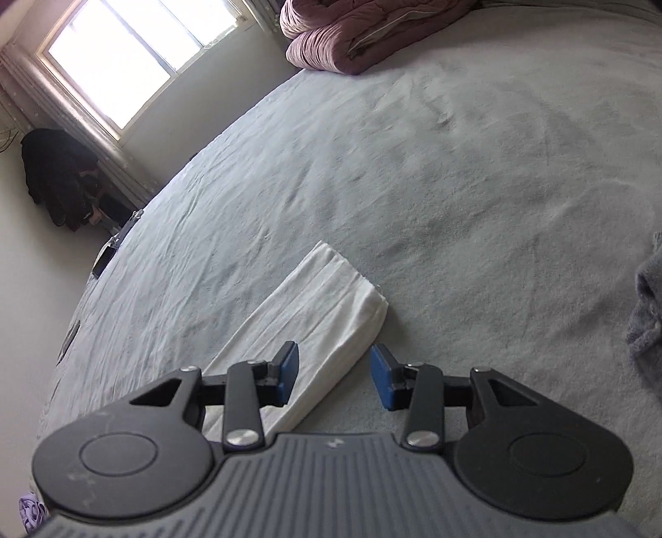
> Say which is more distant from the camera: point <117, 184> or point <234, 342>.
Comparing how far point <117, 184> and point <234, 342> are from the camera, the farther is point <117, 184>.
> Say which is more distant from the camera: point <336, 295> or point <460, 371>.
Comparing how far point <336, 295> and point <460, 371> are from the camera, the farther is point <336, 295>.
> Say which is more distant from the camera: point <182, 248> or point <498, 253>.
Comparing how far point <182, 248> and point <498, 253> are from the camera, the farther is point <182, 248>.
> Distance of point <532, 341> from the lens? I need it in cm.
The z-distance from the camera to point <532, 341> is 12.7 centimetres.
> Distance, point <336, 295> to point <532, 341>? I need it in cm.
A straight line from point <336, 295> to point <532, 341> would be 13.6 centimetres long.
